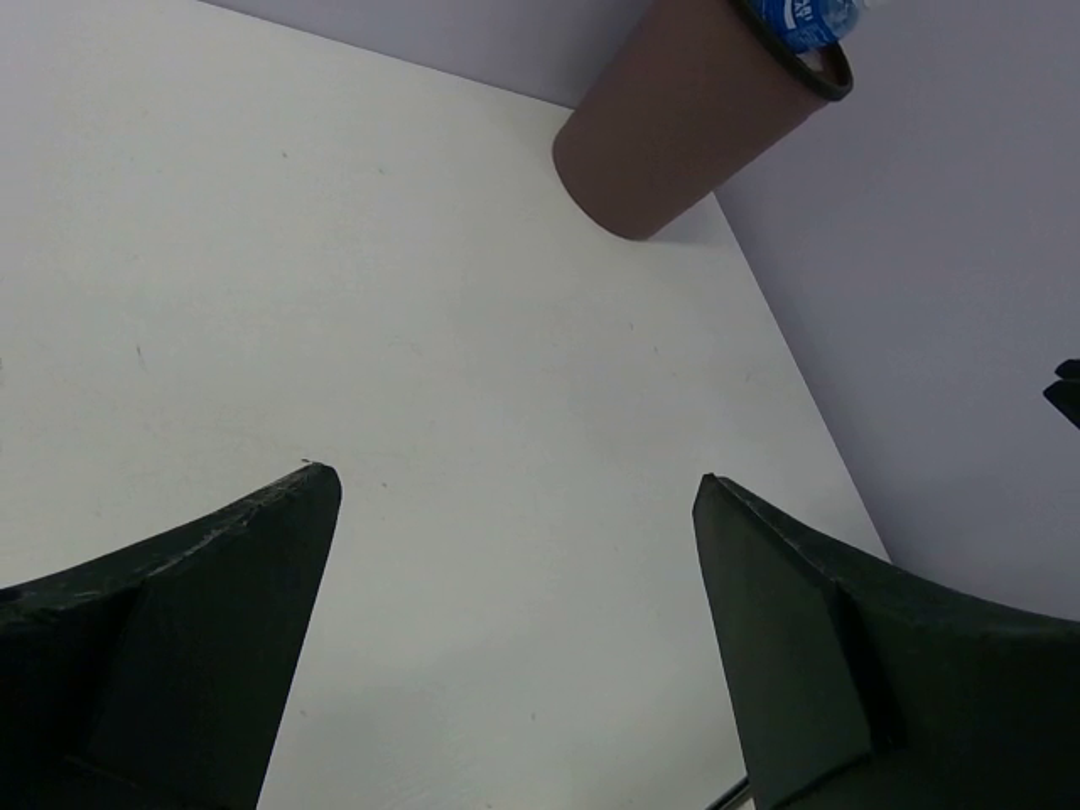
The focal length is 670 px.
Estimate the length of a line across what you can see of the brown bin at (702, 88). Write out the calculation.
Actual span ≈ 24.4 cm
Opposite edges: (564, 183), (772, 33)
Span in pixels = √((772 − 564)² + (183 − 33)²) = 256 px
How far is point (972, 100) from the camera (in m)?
0.714
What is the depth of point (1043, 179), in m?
0.675
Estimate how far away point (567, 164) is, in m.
0.694
